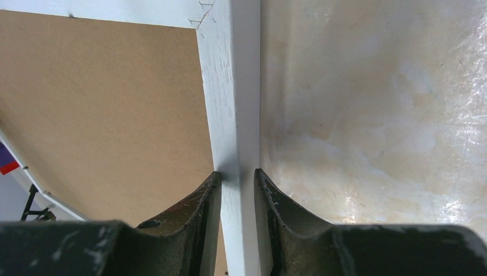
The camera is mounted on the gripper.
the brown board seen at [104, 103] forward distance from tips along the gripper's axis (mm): 82
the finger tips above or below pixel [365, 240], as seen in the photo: above
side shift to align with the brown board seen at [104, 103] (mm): 117 left
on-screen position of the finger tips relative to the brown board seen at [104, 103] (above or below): below
